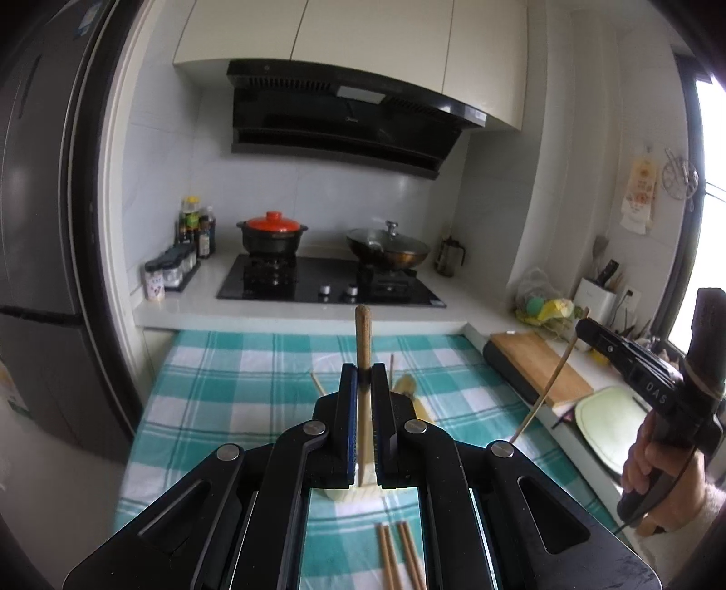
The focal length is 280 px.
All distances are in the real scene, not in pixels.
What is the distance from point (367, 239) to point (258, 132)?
60.0 centimetres

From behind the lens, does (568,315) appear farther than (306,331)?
Yes

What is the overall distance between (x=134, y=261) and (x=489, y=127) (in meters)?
1.404

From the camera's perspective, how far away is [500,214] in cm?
101.4

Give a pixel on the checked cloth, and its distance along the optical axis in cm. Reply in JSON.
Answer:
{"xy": [218, 390], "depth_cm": 51.9}

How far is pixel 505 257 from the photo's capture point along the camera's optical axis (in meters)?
0.994

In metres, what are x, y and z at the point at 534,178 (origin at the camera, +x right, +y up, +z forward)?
(0.640, 0.452, 0.819)

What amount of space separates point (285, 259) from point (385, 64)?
2.455ft

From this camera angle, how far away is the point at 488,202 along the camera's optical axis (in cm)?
108.7

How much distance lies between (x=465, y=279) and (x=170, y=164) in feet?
4.322

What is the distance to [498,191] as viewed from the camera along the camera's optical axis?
3.345 feet

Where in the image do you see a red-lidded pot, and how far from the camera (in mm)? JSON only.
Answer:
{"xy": [272, 236], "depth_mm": 850}

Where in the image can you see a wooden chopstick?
(363, 344)

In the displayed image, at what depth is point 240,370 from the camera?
1.934 feet

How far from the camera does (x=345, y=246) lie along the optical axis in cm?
128.2

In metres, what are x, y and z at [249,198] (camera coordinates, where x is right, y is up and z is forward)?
(-0.475, 0.439, 1.081)

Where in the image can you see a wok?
(386,250)

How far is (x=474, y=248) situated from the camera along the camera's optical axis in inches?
46.62

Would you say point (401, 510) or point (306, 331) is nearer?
point (401, 510)

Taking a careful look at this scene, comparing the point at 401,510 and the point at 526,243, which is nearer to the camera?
the point at 401,510

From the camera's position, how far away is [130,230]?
0.552m
